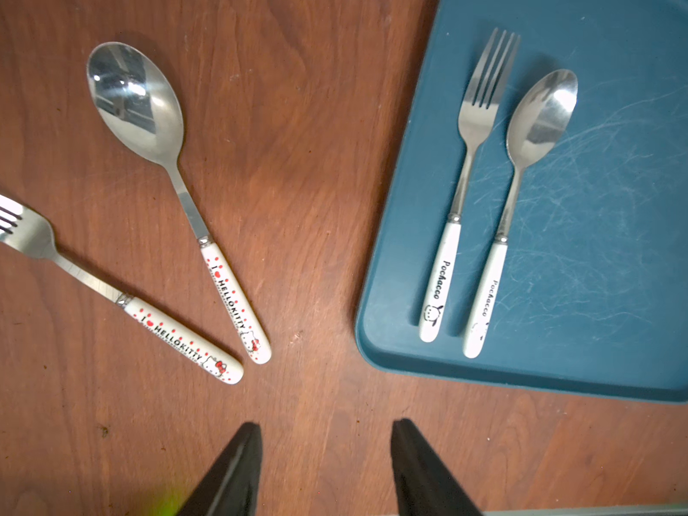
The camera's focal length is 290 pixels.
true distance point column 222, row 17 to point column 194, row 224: 10 cm
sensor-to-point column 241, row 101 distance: 15 cm
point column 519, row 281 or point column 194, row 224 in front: Point column 194, row 224
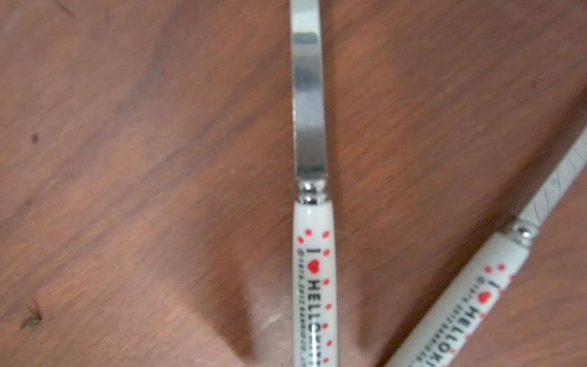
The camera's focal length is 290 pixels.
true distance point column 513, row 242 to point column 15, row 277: 14 cm
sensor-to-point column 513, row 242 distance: 7 cm
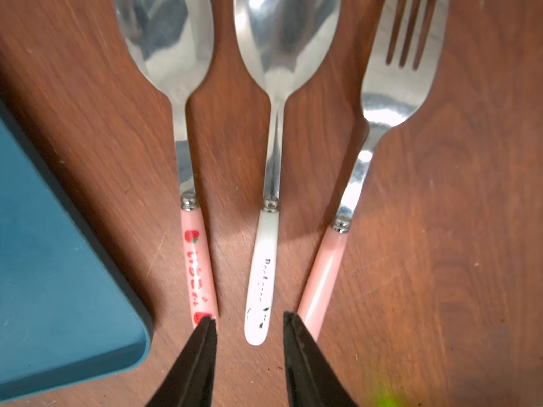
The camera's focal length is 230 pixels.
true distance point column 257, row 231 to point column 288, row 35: 8 cm
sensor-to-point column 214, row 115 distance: 10 cm
